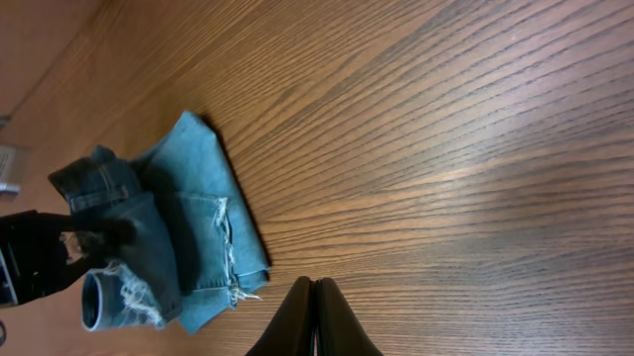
Checking pixel (210, 211) against pixel (502, 69), the one with less depth is pixel (502, 69).
The distance of pixel (452, 47) from pixel (210, 211) is about 30 centimeters.
The z-distance from the camera to pixel (452, 47) is 24 centimeters.
The scene depth at pixel (608, 50) is 19 centimeters.
Relative to the camera, pixel (192, 240) sits at a depth of 41 centimeters.
